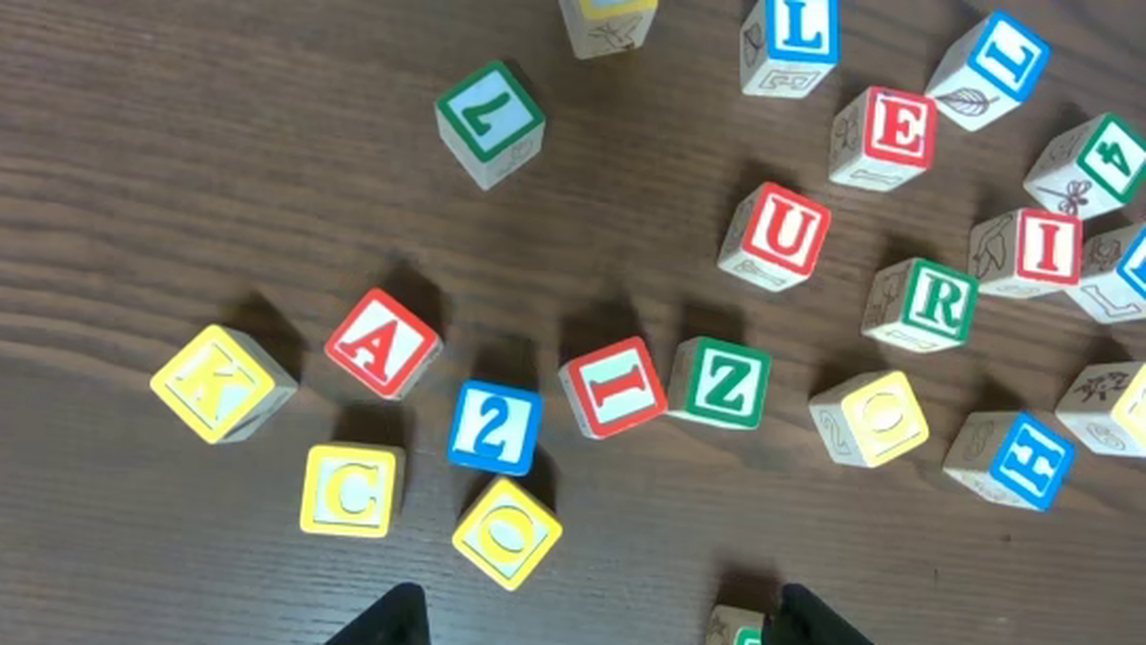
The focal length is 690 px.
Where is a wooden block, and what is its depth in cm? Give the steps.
Location: (506, 538)
Endpoints: (478, 567), (534, 499)
Size in the image = √((534 - 478)² + (567 - 499)²) = 88 px
Real size ≈ 3.1 cm
Distance from the camera = focal length × real size / size in the image = 690 × 3.1 / 88 = 24.3 cm
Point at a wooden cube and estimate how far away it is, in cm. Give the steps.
Location: (1098, 159)
Endpoints: (1059, 138), (1125, 204)
Size in the image = √((1125 - 1059)² + (204 - 138)²) = 93 px
Real size ≈ 4.0 cm
Distance from the camera = focal length × real size / size in the image = 690 × 4.0 / 93 = 29.7 cm
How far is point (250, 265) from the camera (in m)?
0.264
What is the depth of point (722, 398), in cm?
25.7
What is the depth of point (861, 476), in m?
0.296
